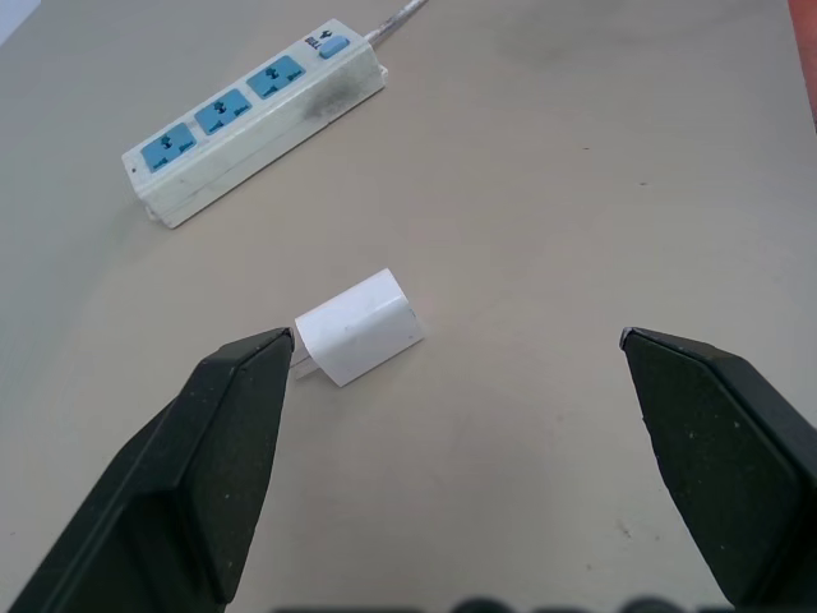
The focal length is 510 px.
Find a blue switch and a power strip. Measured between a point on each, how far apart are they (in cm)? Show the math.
Blue switch: at (336, 44), depth ~ 29.5 cm
Power strip: at (262, 115), depth ~ 28.6 cm
Gap in the image plane ~ 6.2 cm
Depth gap = 29.5 - 28.6 = 0.9 cm
Straight-line distance = sqrt(gap in the image plane**2 + depth gap**2) = sqrt(6.2**2 + 0.9**2) = 6.3 cm
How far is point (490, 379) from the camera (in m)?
0.198
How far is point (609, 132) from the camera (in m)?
0.246
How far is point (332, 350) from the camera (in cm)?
19.2
